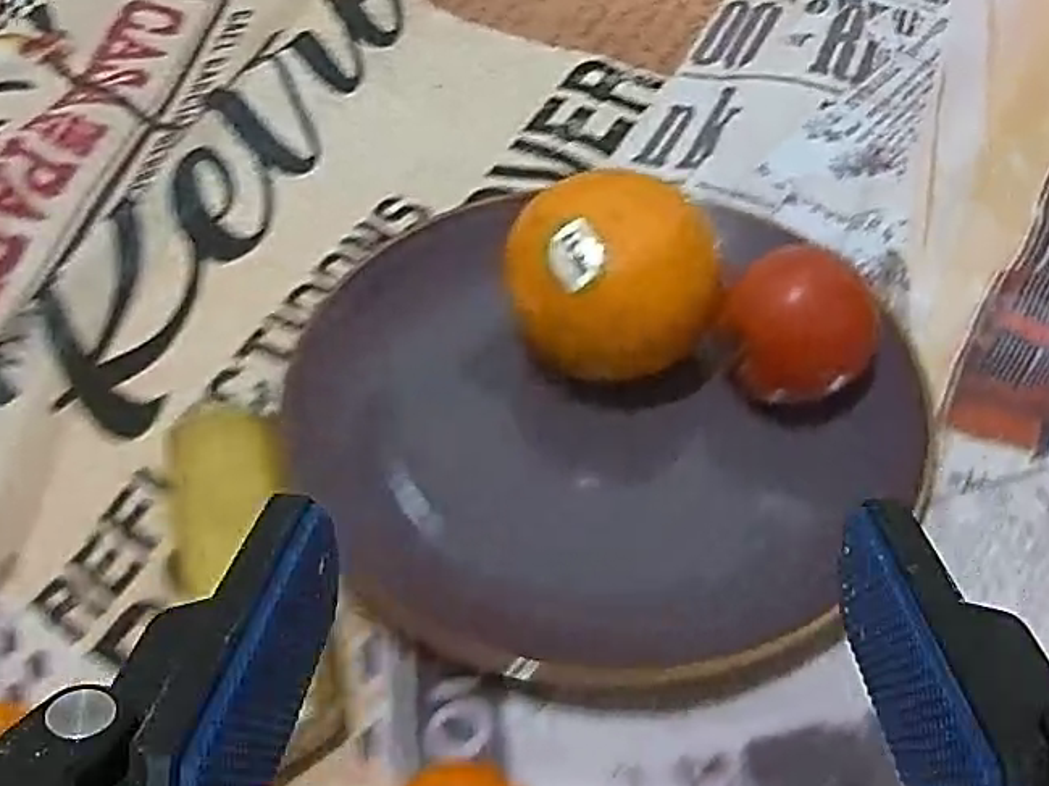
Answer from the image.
If the robot turned its wrist camera as little as possible so that the red tomato at (801, 321) ended up dead centre, would it turn left or right?
Answer:
right
Where, right or left, would the red tomato at (801, 321) be in a left-right mirrored copy of the picture?
Answer:
left
